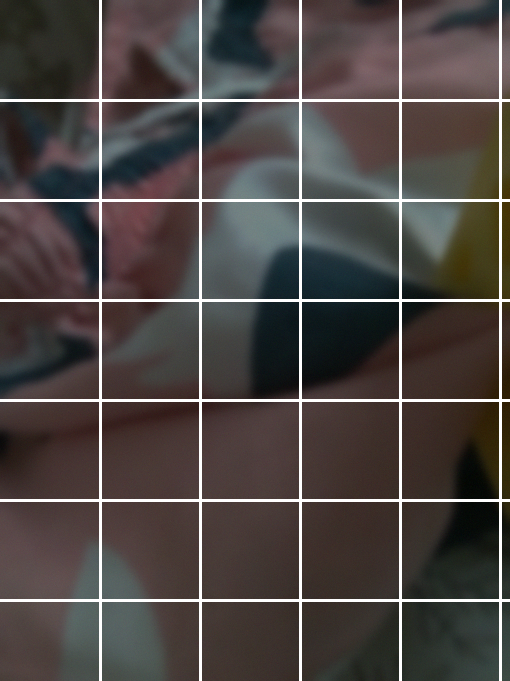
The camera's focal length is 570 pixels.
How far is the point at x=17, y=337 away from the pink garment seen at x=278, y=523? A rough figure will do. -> roughly 7 centimetres
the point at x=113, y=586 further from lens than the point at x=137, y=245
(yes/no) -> no
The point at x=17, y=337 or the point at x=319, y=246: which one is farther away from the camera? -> the point at x=17, y=337
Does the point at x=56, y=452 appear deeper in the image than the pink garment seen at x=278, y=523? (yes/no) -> yes
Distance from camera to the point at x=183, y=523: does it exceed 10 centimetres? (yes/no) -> no
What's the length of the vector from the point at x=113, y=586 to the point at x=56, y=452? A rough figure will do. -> roughly 3 centimetres
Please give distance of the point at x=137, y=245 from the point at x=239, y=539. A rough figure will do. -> roughly 7 centimetres
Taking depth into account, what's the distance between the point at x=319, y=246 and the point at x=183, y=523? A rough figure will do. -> roughly 4 centimetres
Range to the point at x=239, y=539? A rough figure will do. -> roughly 7 centimetres
